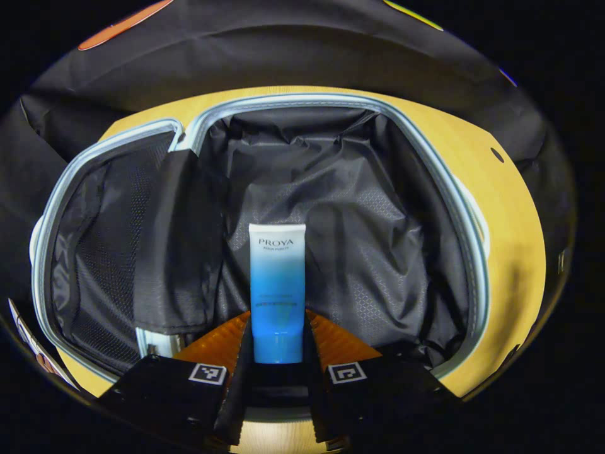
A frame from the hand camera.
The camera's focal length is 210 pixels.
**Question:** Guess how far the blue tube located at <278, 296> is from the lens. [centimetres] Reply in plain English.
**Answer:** In camera coordinates, the blue tube located at <278, 296> has a depth of 12.7 centimetres.

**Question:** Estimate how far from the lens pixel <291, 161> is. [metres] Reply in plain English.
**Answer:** The camera is separated from pixel <291, 161> by 0.211 metres.

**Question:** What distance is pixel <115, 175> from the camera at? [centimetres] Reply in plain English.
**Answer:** The camera sees pixel <115, 175> at a depth of 14.9 centimetres.

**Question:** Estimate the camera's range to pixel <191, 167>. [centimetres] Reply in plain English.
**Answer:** Pixel <191, 167> lies at roughly 13.2 centimetres from the camera.

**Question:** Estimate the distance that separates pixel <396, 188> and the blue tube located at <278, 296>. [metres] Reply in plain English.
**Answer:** Going straight from pixel <396, 188> to the blue tube located at <278, 296> covers 0.174 metres.

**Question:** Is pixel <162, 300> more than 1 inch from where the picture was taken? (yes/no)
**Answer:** yes

